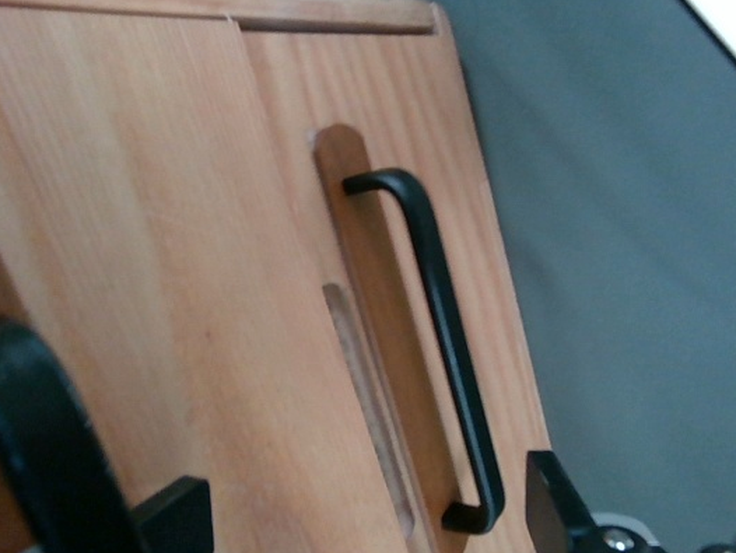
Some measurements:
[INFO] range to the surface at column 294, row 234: 20.0 cm.
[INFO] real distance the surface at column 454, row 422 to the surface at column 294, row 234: 12.5 cm.
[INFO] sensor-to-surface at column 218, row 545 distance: 16.5 cm.
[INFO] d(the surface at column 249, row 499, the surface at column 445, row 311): 9.6 cm.
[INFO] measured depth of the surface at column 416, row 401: 24.2 cm.
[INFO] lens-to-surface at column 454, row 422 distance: 25.9 cm.
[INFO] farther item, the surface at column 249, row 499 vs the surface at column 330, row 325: The surface at column 330, row 325.
